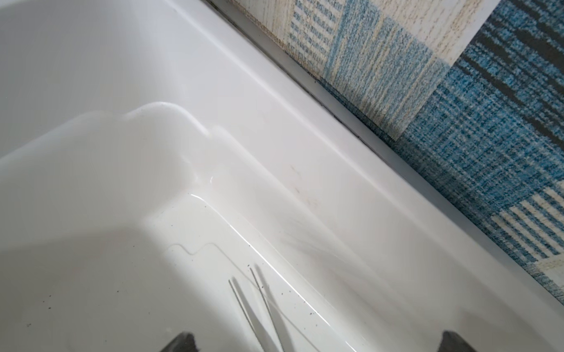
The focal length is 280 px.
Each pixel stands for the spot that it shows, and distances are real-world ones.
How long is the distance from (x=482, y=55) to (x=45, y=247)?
359 mm

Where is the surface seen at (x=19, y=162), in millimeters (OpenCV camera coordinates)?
(-132, -6, 161)

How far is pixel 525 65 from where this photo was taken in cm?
20.7

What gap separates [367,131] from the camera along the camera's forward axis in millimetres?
360

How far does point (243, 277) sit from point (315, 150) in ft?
0.542

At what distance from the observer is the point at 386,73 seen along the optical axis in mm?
307

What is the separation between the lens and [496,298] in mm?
90

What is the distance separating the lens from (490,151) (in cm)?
26.0

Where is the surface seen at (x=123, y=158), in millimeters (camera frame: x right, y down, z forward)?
(-104, -10, 204)

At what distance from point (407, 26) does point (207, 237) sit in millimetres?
267

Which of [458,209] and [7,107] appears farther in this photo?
[458,209]

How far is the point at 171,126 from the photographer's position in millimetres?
206

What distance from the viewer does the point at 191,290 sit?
23.8 cm

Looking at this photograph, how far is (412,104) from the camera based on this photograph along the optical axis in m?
0.301

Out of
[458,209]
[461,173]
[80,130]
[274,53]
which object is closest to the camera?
[80,130]

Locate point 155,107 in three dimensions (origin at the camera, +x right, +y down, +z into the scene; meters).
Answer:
(-0.078, -0.040, 0.191)

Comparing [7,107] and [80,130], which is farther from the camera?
[80,130]

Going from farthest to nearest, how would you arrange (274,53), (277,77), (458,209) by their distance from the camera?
1. (274,53)
2. (458,209)
3. (277,77)

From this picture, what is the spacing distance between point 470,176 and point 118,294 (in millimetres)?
359

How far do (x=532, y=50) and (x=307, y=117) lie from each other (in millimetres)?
217

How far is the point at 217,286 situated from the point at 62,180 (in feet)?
0.417

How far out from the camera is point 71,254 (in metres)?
0.223

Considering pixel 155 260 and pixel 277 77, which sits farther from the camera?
pixel 155 260
